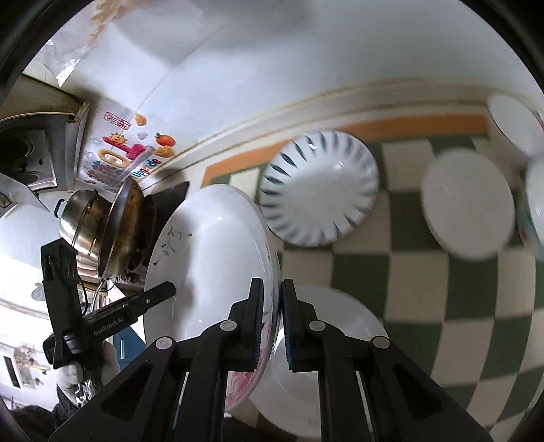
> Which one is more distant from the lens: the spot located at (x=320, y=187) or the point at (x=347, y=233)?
the spot located at (x=320, y=187)
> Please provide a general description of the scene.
A wide-angle view shows a black robotic gripper over a kitchen surface with several white dishes, one of which has a blue-grey pattern around its rim. A dark and light chequered surface lies beneath many of the dishes. Metal cookware and a brightly patterned item with orange and red shapes are visible on the left.
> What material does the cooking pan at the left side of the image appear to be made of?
Metal
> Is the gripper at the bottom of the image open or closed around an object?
The black gripper fingers are apart, with a white dish between them.
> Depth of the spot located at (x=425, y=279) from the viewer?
approximately 180 millimetres
